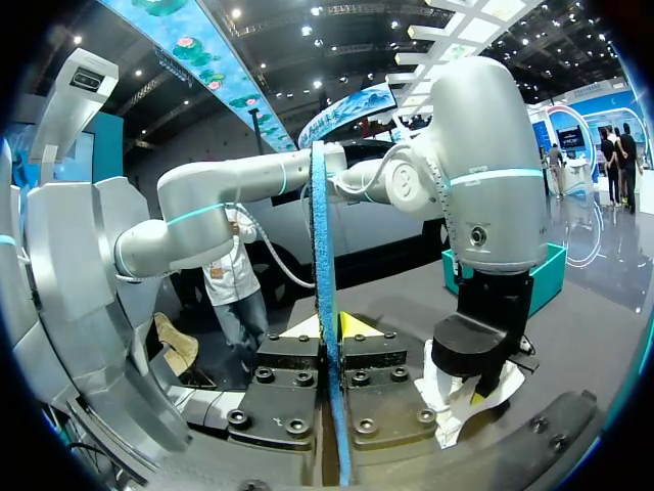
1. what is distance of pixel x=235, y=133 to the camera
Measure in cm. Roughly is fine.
554
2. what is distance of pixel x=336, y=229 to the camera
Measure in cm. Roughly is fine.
263
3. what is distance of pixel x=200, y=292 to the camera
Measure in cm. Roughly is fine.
299
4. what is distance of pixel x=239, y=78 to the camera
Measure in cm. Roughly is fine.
433
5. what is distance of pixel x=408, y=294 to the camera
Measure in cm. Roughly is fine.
78
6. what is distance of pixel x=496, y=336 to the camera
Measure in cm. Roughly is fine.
13
